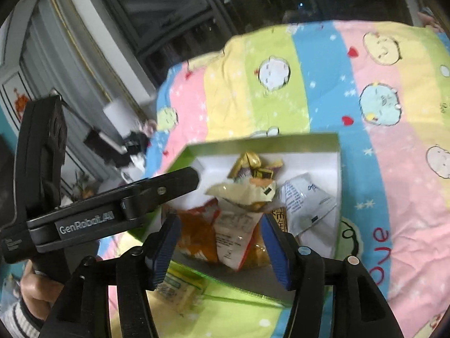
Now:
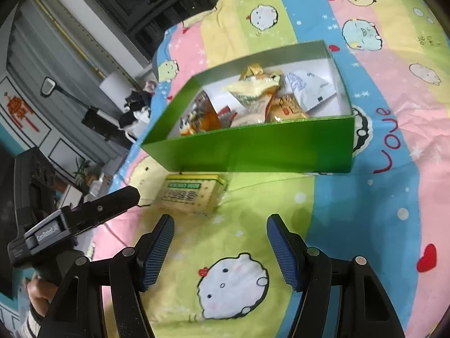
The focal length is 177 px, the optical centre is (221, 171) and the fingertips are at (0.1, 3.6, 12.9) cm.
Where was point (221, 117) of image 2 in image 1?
[205, 212]
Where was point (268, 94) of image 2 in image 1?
[259, 205]
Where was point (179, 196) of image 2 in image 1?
[161, 289]
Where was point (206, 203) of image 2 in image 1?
[183, 305]
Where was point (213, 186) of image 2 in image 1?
[191, 291]
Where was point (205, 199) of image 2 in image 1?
[183, 300]
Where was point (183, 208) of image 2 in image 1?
[163, 301]
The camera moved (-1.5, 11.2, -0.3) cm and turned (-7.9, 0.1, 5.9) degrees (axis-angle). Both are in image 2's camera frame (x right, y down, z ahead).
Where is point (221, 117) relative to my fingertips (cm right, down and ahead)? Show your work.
Same point in image 1: (205, 212)
Lens distortion: small
With the camera's turn undone = (205, 212) rotated by (7.9, -0.1, -5.9) degrees = (208, 188)
Disparity in y = 188 - 117 = 71 px
Pixels from centre = 188 - 171 = 17 px
Depth = (focal length * move down - pixels from centre * move ahead) / disparity = (177 * 11.2 - 17 * (-0.3)) / 71 = (1982.4 - (-5.1)) / 71 = 1987.5 / 71 = 28.0 cm
Right of the camera: about 0.1 cm
Down from the camera: about -8.8 cm
From the fingertips = (right, down, depth) - fingertips = (0.1, -8.8, 28.0) - (0.1, 3.6, 12.9) = (0.0, -12.4, 15.1) cm
Would the fingertips close on that exact spot? no
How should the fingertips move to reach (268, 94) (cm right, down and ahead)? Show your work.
Same point in image 1: (259, 205)
Lens distortion: too large to triangulate
Estimated depth: about 21.7 cm
Right of the camera: about 6.5 cm
Down from the camera: about -10.4 cm
From the fingertips = (right, down, depth) - fingertips = (6.5, -10.4, 21.7) - (0.1, 3.6, 12.9) = (6.4, -14.0, 8.8) cm
Would the fingertips close on that exact spot? no
